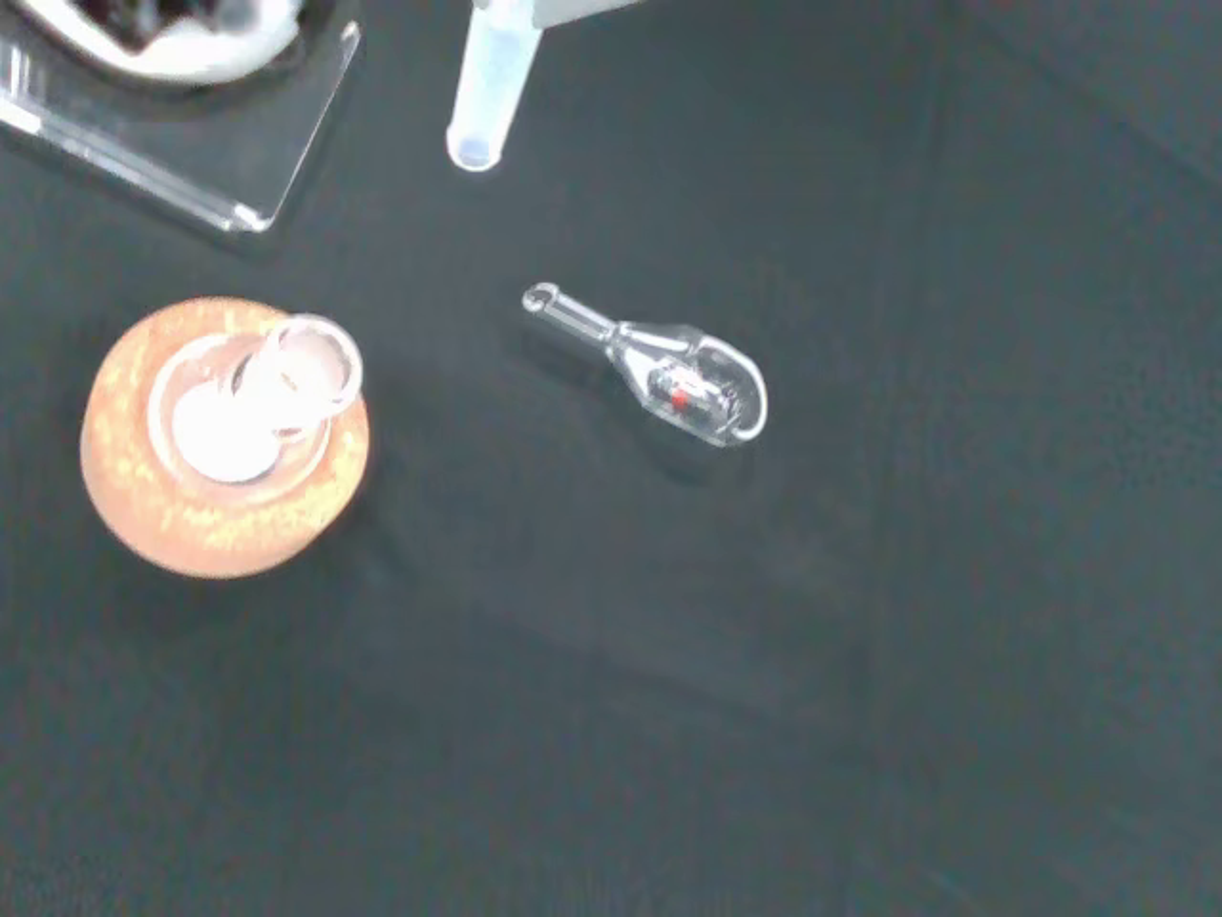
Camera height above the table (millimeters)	367
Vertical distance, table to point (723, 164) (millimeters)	0
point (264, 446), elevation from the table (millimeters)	33
